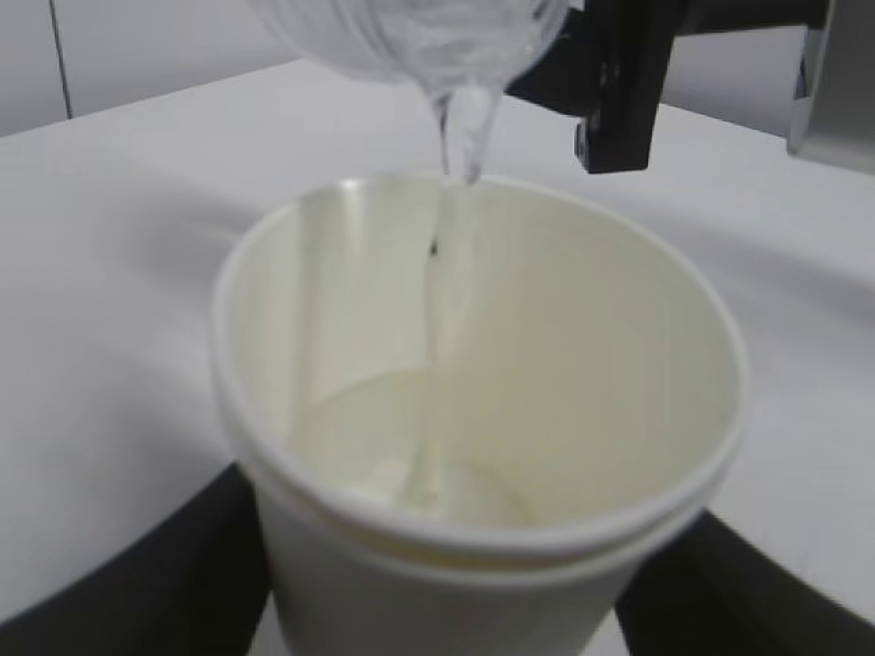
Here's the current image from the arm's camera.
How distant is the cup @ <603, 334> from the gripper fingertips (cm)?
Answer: The fingertips are 3.8 centimetres from the cup @ <603, 334>.
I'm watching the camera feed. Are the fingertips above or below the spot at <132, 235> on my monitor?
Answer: In the image, the fingertips are below the spot at <132, 235>.
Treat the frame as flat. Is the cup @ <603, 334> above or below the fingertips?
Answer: The cup @ <603, 334> appears above the fingertips in the frame.
